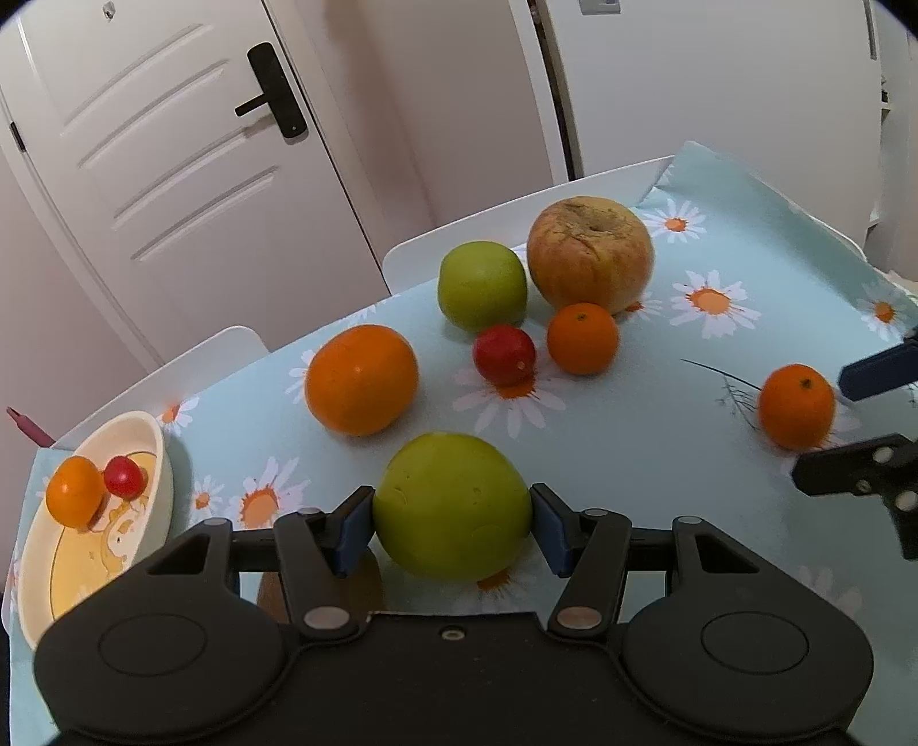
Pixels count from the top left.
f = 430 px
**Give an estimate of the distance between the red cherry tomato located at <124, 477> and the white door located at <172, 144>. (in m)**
Measured in 3D, the distance from the red cherry tomato to the white door is 1.000 metres.

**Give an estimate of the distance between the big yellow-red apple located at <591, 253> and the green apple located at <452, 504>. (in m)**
Measured in 3D, the distance from the big yellow-red apple located at <591, 253> to the green apple located at <452, 504> is 0.142 metres.

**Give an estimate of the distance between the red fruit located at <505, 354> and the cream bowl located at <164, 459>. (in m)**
Measured in 3D, the distance from the red fruit to the cream bowl is 0.208 metres.

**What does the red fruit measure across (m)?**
The real-world width of the red fruit is close to 0.031 metres.

